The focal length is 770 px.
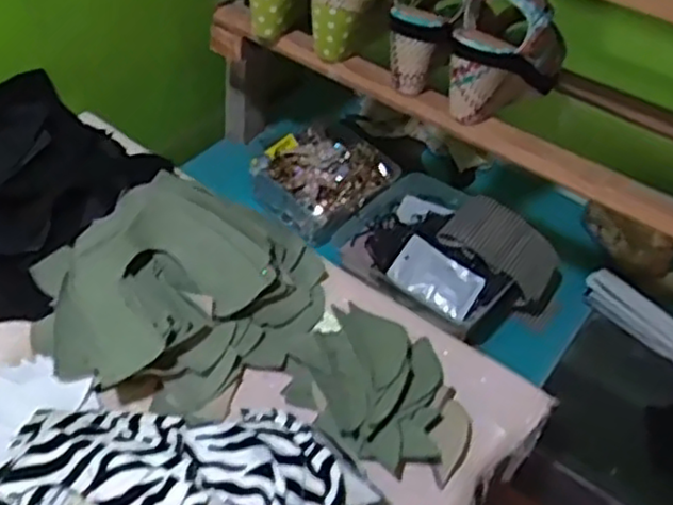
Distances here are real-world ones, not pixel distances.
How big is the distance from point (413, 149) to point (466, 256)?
320 millimetres

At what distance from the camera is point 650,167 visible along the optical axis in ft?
3.04

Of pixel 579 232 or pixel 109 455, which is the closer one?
pixel 109 455

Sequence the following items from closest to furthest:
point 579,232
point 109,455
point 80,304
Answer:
point 109,455 < point 80,304 < point 579,232

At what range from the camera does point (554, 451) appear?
2.650 feet

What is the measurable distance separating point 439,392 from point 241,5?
1.753 feet

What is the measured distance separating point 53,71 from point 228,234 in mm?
340

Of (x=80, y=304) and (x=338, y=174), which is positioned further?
(x=338, y=174)

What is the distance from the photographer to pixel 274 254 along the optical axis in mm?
717

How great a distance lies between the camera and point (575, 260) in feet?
3.33

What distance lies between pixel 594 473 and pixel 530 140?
33.8cm

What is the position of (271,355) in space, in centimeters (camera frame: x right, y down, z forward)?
(-5.9, 9.2, 69.1)

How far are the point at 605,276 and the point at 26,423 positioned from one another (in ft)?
2.23

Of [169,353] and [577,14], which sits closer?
[169,353]

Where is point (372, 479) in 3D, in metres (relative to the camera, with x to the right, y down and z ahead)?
(0.028, 0.185, 0.637)

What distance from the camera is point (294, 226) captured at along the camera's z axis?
98.7 cm

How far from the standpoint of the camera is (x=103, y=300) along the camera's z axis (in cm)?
66.3

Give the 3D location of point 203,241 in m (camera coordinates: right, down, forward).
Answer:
(-0.122, -0.010, 0.700)

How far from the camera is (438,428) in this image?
2.123ft

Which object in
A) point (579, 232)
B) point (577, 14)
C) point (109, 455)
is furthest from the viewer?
point (579, 232)

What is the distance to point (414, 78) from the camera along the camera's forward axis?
0.80 meters

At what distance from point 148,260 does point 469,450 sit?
331 millimetres

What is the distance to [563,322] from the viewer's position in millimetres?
996
